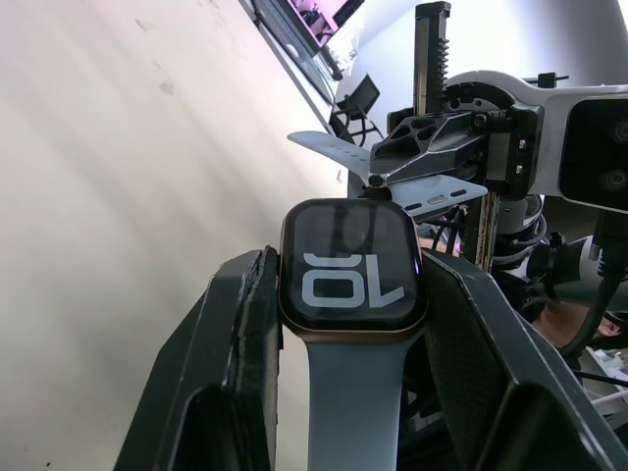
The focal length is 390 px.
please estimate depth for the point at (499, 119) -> 15.4 centimetres
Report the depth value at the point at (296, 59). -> 78.9 centimetres
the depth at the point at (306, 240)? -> 9.7 centimetres
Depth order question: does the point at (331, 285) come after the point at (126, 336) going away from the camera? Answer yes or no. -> no
